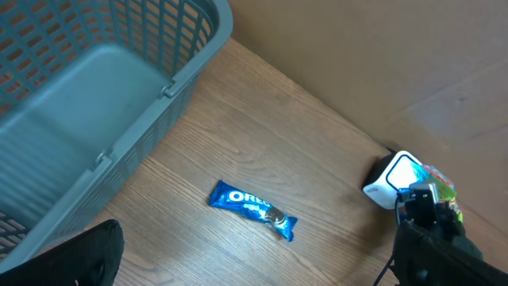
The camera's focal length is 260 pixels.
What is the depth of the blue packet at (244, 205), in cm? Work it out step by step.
Actual size ~ 17.9 cm
Opposite edges: (213, 191), (292, 228)
Size in the image = sqrt((292 - 213)**2 + (228 - 191)**2) = 87 px
Distance from the camera = focal length * actual size / size in the image = 260 * 17.9 / 87 = 53.5 cm
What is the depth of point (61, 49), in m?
0.47
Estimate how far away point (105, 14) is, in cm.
47.4
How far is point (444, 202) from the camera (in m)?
0.50
